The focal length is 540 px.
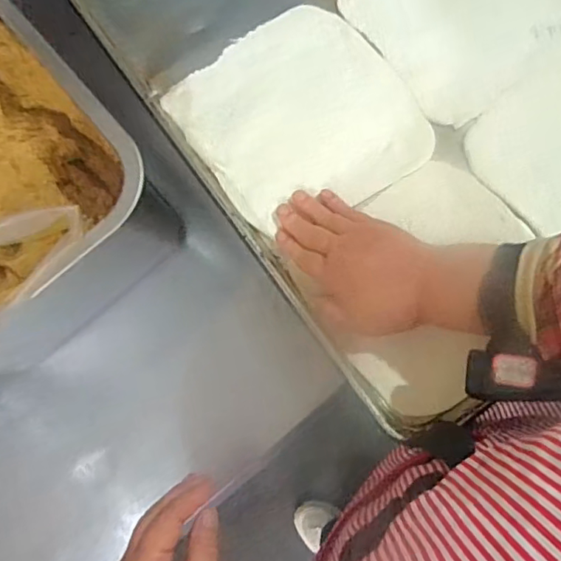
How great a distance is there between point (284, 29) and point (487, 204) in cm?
25.4

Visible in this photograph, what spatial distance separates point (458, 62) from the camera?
0.477 metres

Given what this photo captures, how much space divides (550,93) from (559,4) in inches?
3.38

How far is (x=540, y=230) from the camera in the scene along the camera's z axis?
432 mm

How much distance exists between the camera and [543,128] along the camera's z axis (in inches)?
18.06

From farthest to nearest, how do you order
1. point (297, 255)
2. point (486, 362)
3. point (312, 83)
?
point (312, 83), point (297, 255), point (486, 362)

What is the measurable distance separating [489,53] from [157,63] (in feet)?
1.020

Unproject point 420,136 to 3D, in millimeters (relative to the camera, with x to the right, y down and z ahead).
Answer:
(130, -130, 473)

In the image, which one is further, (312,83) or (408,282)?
(312,83)

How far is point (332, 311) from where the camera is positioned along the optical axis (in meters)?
0.424

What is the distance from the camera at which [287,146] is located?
49.6cm

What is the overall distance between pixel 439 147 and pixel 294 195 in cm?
13.7

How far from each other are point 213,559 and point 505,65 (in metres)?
0.470

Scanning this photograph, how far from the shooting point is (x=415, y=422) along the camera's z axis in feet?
1.419

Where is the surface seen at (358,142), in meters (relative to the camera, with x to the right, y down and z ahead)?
(0.075, -0.125, 0.483)

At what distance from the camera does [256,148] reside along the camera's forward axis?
500 millimetres

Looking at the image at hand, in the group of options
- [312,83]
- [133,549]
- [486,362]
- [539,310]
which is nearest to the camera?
[539,310]

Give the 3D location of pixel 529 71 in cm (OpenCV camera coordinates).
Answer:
(23.2, -19.3, 46.5)

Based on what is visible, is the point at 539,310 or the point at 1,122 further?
the point at 1,122

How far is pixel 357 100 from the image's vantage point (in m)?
0.491

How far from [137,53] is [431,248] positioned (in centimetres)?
33.7

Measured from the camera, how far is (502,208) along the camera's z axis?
1.452 ft

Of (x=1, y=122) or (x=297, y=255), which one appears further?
(x=1, y=122)
